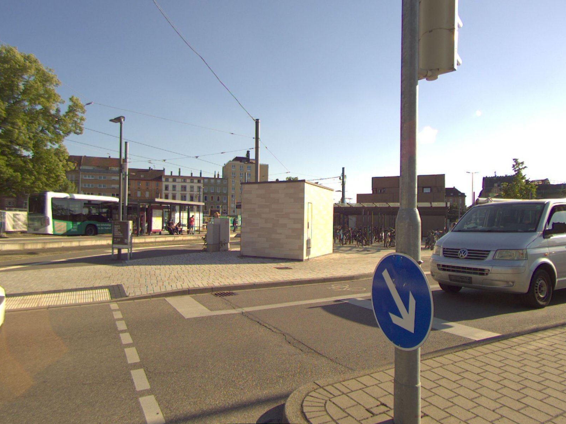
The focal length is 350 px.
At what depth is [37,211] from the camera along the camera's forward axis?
23.2 m

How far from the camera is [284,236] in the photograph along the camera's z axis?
1307 cm

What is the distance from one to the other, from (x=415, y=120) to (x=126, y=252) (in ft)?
36.5

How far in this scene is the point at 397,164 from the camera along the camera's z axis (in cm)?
230

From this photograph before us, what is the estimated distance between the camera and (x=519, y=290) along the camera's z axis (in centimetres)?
748

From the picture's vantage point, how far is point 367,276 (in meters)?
9.36

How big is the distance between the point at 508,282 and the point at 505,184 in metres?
22.0

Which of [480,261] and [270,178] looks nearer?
[480,261]

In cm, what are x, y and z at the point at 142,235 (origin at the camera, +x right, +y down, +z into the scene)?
(-998, 164, 2421)

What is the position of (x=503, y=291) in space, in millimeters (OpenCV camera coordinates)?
(4473, 1566, 7322)

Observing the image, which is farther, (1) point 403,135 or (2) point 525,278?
(2) point 525,278

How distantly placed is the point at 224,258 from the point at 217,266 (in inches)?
85.1

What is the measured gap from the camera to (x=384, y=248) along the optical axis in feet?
7.41

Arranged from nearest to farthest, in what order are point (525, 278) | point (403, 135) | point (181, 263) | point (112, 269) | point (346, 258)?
point (403, 135) < point (525, 278) < point (112, 269) < point (181, 263) < point (346, 258)

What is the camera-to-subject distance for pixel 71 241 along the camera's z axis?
1938cm

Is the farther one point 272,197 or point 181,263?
point 272,197

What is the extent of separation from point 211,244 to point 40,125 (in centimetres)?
3703

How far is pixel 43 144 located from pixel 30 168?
3.15 metres

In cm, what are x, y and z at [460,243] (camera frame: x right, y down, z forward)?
(352, 61, 714)

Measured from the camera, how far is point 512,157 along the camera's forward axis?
999 inches

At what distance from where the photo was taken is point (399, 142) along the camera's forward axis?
7.57ft

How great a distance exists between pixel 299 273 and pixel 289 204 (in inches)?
176

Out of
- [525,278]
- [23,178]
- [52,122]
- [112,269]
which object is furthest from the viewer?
[52,122]
